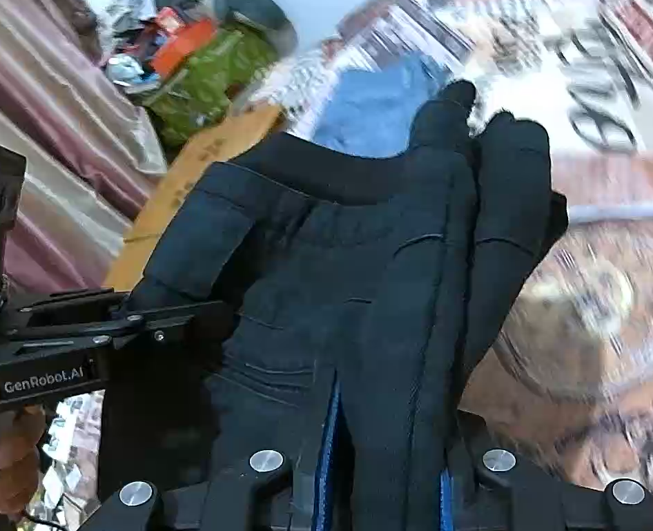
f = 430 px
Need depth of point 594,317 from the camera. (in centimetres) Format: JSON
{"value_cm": 21.6}
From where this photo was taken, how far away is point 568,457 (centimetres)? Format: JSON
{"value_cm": 16.9}
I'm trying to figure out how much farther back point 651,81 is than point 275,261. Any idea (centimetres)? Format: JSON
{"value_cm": 8.5}
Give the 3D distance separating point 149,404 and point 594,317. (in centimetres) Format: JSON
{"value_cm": 24.8}
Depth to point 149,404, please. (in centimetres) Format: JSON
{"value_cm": 17.8}
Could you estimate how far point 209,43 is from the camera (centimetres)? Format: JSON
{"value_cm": 146.2}
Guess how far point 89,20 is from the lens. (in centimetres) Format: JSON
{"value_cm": 160.8}
